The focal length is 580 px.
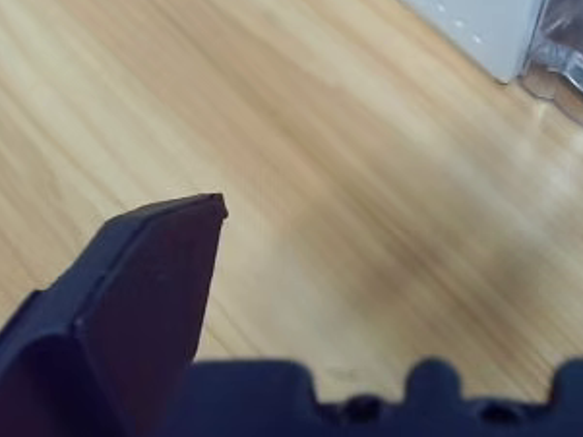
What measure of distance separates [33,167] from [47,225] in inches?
1.23

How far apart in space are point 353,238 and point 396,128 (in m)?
0.059

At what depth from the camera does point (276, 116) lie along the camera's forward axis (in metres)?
0.293

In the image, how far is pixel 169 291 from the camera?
106mm

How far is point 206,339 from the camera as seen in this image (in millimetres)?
267

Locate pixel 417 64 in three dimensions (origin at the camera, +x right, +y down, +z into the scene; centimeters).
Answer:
(6.3, -7.8, 28.7)

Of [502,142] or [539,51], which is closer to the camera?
[539,51]

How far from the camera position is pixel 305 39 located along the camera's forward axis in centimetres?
30.3

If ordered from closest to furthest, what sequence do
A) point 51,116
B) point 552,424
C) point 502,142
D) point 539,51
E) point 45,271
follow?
1. point 552,424
2. point 539,51
3. point 502,142
4. point 45,271
5. point 51,116

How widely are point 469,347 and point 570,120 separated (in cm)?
12.2

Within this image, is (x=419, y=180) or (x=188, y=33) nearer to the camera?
(x=419, y=180)

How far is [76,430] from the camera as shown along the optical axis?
0.088 m

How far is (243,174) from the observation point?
0.942 feet

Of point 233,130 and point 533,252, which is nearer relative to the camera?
point 533,252

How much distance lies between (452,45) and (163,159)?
0.503ft

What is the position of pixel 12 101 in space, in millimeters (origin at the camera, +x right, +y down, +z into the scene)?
(-134, -58, 324)

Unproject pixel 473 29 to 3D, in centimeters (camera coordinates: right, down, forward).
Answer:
(8.4, -8.9, 26.0)

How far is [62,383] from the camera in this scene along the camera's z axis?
0.275 ft

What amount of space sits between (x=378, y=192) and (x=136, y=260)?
0.609 feet

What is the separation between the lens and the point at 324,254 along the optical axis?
0.267 meters

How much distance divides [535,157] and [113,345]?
0.226m

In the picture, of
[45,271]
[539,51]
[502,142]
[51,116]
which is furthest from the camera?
[51,116]

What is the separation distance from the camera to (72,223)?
297 mm
